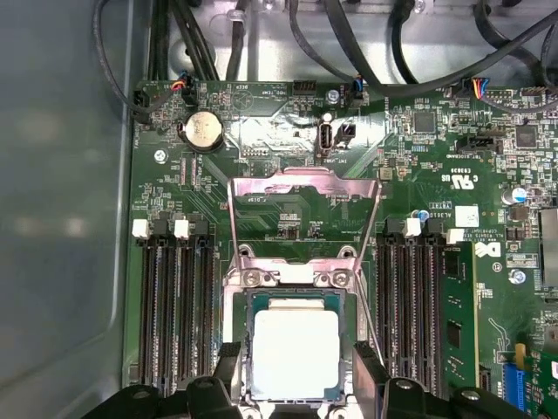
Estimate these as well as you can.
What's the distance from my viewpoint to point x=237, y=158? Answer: The estimated depth of point x=237, y=158 from the camera is 19.0 centimeters.
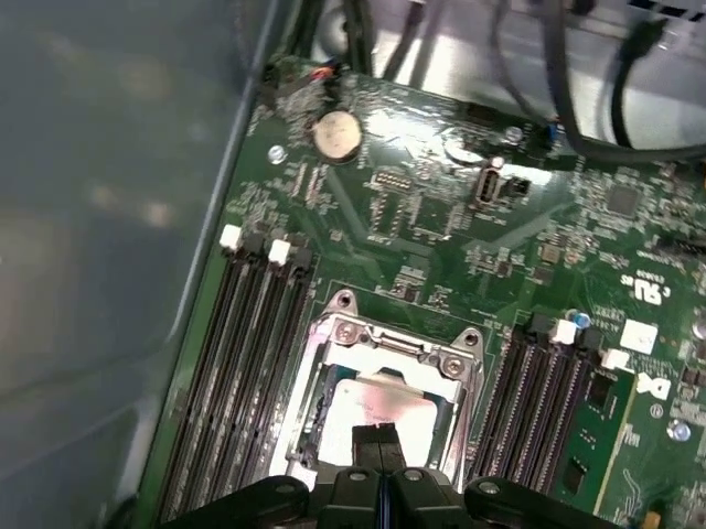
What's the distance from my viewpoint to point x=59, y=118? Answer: The estimated depth of point x=59, y=118 from the camera is 9.3 centimeters.
